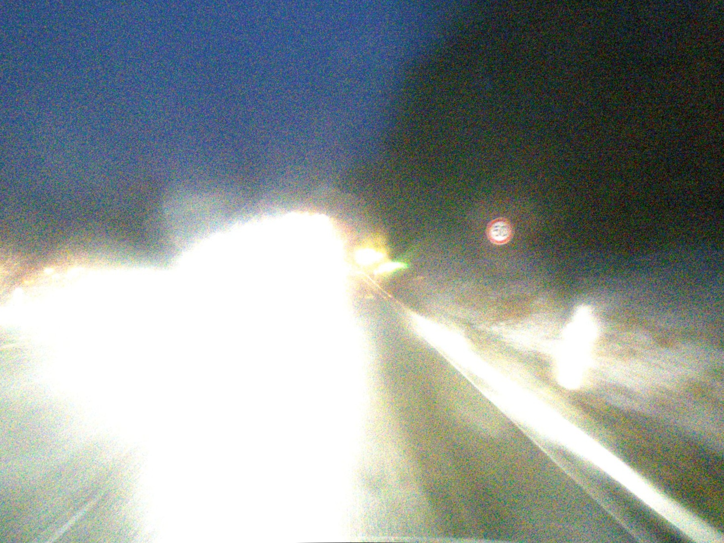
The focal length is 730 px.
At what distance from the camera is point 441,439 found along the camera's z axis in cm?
663

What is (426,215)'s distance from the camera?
56.9 ft

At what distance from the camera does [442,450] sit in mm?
6228

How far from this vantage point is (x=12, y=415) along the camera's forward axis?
7.44 meters

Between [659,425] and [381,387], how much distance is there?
3.43 m

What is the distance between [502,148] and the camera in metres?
30.9

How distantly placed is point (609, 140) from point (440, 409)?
40.0ft

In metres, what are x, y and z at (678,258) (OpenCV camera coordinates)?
(5.65, -0.22, 13.13)

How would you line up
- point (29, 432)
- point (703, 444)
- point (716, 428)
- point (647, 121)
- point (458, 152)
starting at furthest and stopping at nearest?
point (458, 152) → point (647, 121) → point (716, 428) → point (29, 432) → point (703, 444)

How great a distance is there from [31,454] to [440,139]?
12928mm

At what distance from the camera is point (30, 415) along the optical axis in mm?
7291

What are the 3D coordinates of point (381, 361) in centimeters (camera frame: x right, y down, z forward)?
(31, 138, 1176)

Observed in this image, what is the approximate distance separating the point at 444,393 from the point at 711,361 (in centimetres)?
300

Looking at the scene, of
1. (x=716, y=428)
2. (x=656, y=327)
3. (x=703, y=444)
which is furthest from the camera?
(x=656, y=327)

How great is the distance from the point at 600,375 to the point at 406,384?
96.1 inches

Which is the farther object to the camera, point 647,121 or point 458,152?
point 458,152

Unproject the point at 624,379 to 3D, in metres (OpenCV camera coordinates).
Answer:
(3.20, 1.26, 8.95)

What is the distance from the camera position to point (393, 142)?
5320 cm

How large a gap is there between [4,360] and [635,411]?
373 inches

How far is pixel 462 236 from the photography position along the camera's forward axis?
683 inches

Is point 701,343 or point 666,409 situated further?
point 701,343

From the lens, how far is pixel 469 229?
1731cm

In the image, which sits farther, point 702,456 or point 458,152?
point 458,152
